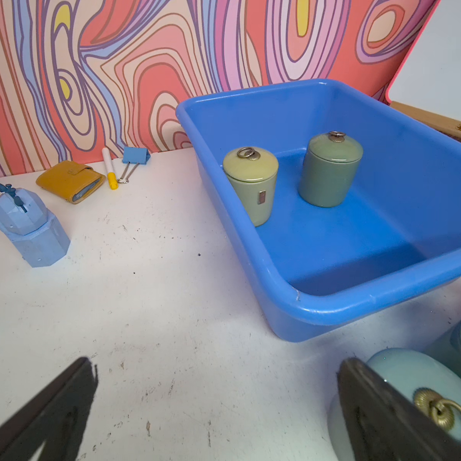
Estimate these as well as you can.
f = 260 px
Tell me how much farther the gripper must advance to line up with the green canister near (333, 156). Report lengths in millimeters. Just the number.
315
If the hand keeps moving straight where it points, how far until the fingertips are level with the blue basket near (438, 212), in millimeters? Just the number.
249
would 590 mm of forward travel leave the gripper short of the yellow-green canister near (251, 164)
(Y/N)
N.
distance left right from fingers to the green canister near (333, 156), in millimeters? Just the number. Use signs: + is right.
171
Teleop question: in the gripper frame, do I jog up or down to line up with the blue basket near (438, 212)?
down
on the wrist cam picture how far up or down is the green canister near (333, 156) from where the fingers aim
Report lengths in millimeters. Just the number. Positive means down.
-4
